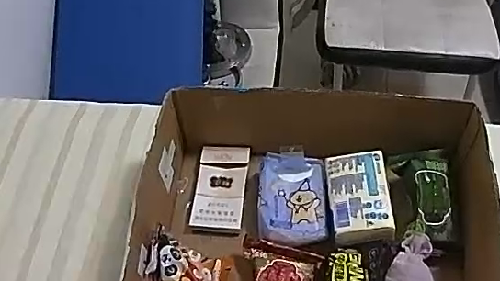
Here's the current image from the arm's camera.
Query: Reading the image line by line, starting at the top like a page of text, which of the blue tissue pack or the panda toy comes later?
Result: The panda toy.
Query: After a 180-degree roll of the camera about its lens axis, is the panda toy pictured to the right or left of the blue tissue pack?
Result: Right.
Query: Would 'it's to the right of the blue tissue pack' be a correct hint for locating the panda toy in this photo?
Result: No.
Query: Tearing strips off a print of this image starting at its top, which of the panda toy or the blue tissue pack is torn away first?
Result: The blue tissue pack.
